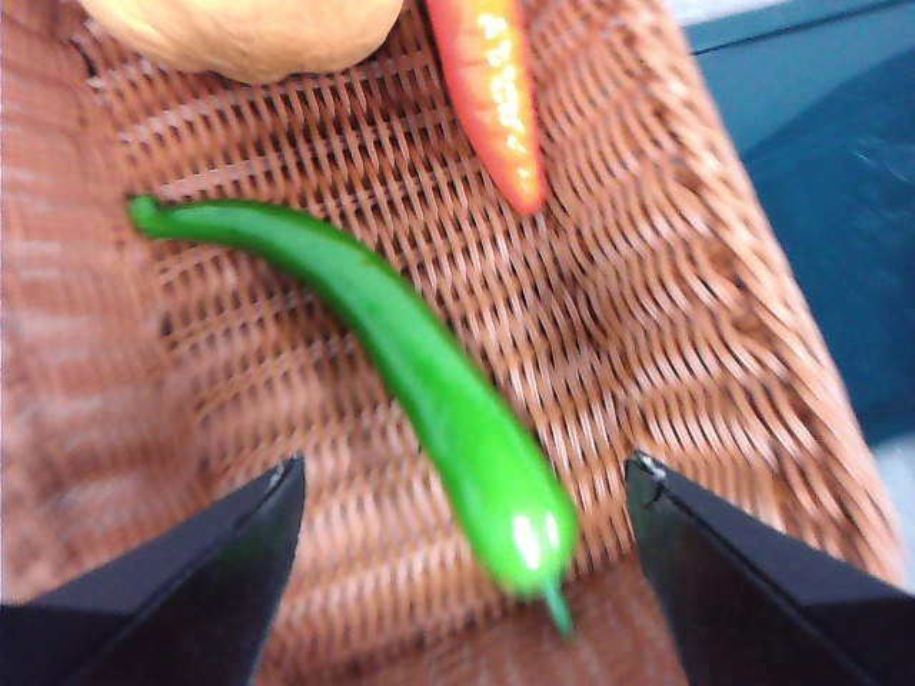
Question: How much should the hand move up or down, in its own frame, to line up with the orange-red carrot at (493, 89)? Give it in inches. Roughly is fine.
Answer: The gripper should go 3 in up.

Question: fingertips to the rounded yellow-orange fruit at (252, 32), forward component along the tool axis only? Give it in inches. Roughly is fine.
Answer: Approx. 3 in.

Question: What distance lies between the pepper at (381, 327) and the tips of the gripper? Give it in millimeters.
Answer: The pepper at (381, 327) is 67 mm away.

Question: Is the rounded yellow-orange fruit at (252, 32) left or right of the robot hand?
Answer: The rounded yellow-orange fruit at (252, 32)? left.

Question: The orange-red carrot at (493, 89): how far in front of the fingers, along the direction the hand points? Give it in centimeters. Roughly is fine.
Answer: Approx. 10 cm.

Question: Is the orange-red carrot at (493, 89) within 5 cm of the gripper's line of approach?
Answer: No

